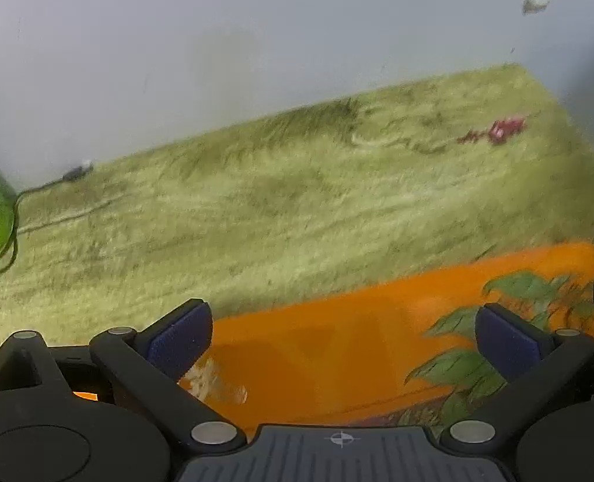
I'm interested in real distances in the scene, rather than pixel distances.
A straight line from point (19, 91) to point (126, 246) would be 0.13 m long.
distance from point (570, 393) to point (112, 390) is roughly 0.10 m
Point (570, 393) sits 0.07 m from the camera.
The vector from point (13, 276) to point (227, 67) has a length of 0.22 m.
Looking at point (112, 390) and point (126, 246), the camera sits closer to point (112, 390).
